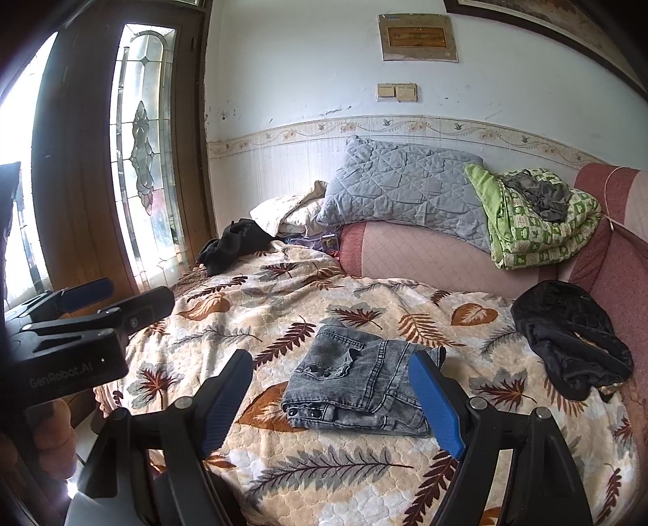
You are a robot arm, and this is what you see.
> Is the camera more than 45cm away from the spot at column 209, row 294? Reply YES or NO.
YES
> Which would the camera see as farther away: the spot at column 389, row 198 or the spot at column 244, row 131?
spot at column 244, row 131
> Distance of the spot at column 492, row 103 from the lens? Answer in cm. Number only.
63.0
